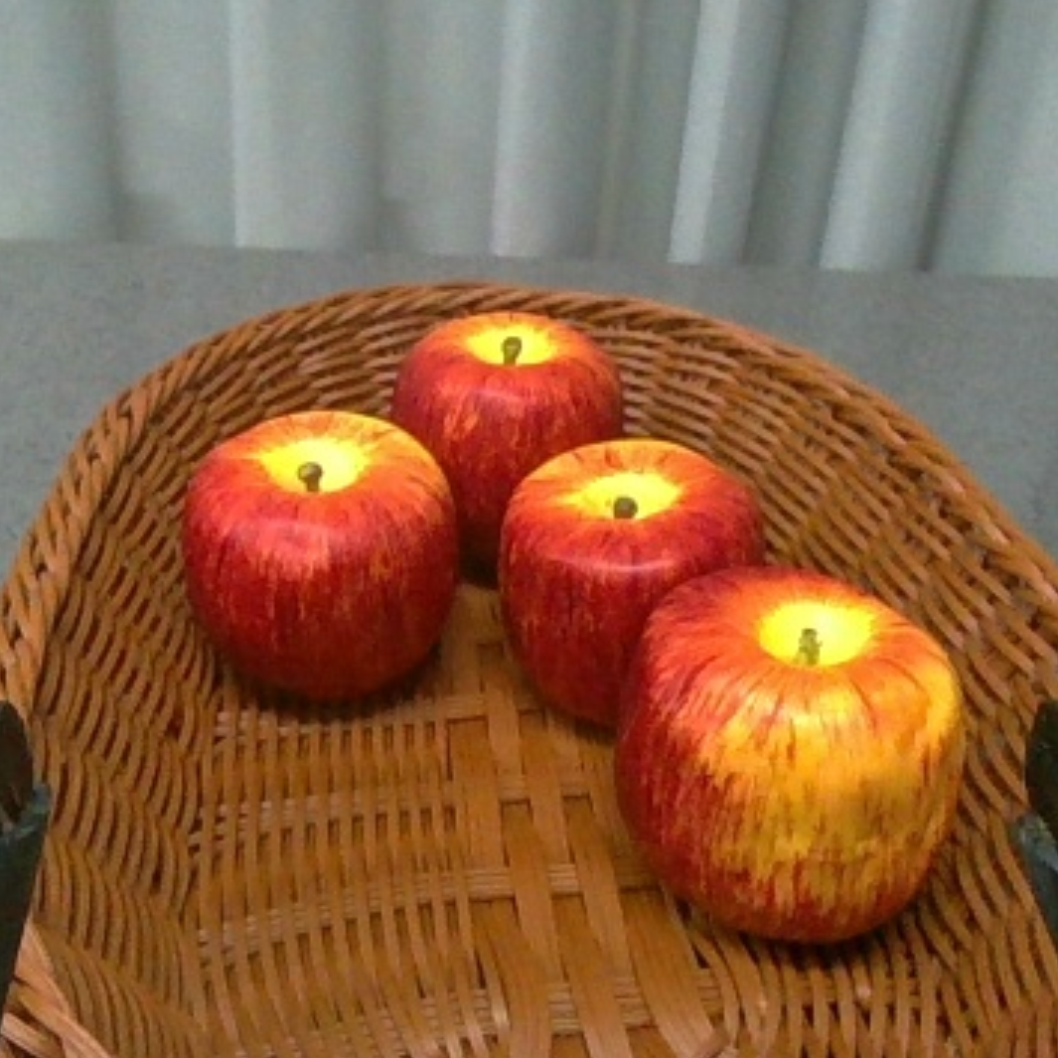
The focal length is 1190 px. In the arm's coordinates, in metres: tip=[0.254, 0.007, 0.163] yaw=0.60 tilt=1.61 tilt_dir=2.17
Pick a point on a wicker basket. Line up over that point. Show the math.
Wicker basket: at (332, 937)
Where the gripper would land: below the picture
Error right in the picture ≈ -0.020 m
Error up in the picture ≈ 0.093 m
Picture right, in the arm's axes = (cos(yaw), sin(yaw)) = (cos(0.60), sin(0.60)) = (0.825, 0.565)
Picture up, in the arm's axes = (-sin(yaw), cos(yaw)) = (-0.565, 0.825)
Move = error right × picture right + error up × picture up = -0.020 × (0.825, 0.565) + 0.093 × (-0.565, 0.825) = (-0.069, 0.065) m
Target = tip + move = (0.254, 0.007) + (-0.069, 0.065) = (0.185, 0.072) m
Distance to move = √((-0.069)² + 0.065²) = 0.095 m
Already lined up (within 0.02 m)? 0.095 ≥ 0.02, so no
